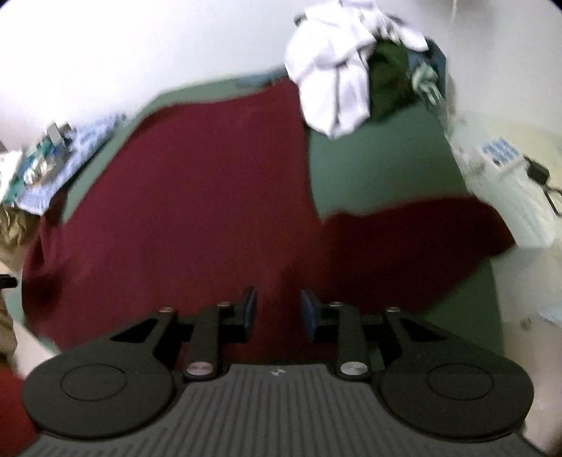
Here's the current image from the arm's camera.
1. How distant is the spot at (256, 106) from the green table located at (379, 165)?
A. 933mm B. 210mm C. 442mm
B
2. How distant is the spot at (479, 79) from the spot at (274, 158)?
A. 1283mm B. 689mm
B
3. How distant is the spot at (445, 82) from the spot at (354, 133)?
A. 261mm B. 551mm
A
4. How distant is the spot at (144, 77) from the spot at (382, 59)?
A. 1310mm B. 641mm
B
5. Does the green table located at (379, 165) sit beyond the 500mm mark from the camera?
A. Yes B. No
B
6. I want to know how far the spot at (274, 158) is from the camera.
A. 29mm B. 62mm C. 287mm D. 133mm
C
